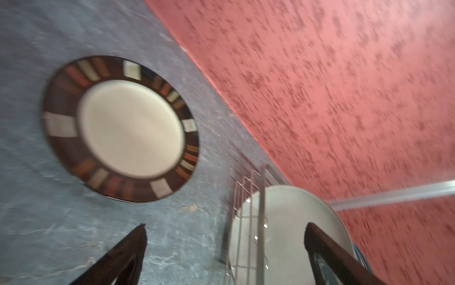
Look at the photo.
Depth aside, aligning with the large dark-rimmed striped plate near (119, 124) needs a move of 0.157 m to the left and 0.002 m up.
Counting only the direction the gripper points, the large dark-rimmed striped plate is ahead of the jaw tips by 0.166 m.
